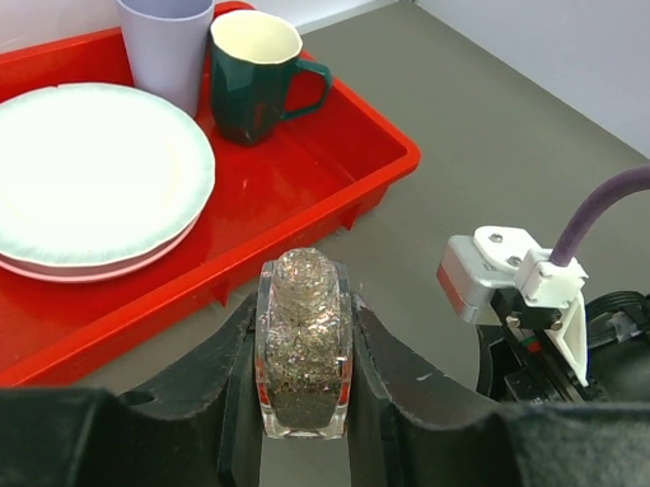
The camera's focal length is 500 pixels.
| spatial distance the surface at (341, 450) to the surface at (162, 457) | 34.2 cm |
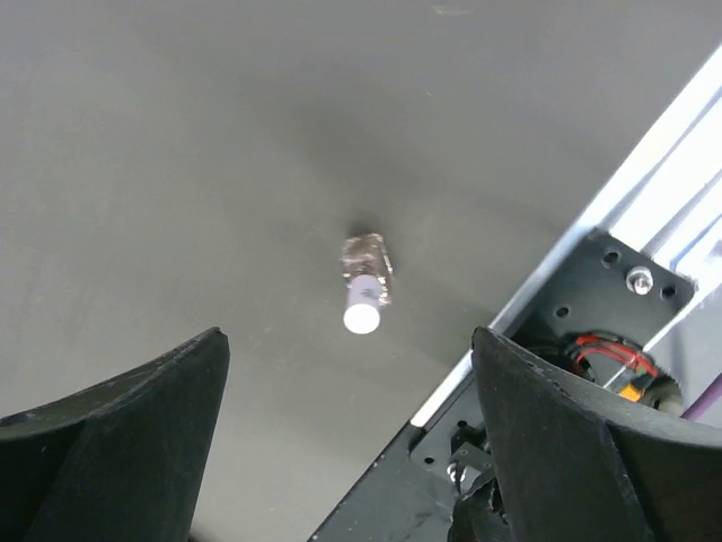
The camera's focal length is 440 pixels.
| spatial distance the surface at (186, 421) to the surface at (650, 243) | 24.8 cm |
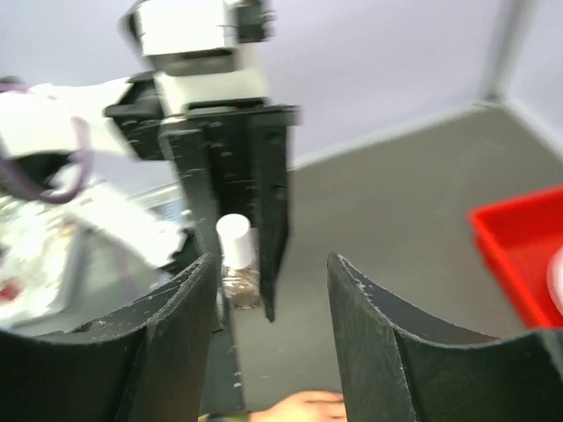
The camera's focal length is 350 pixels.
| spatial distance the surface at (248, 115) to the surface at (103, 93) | 21.0 cm |
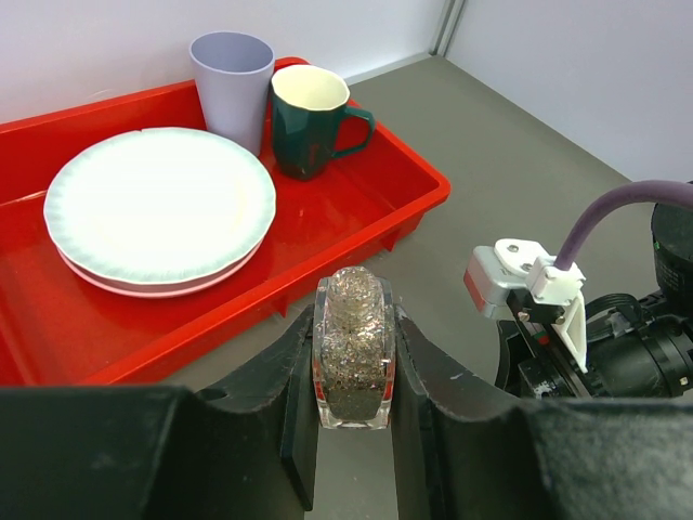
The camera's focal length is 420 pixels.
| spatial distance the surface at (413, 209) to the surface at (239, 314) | 20.2 cm |
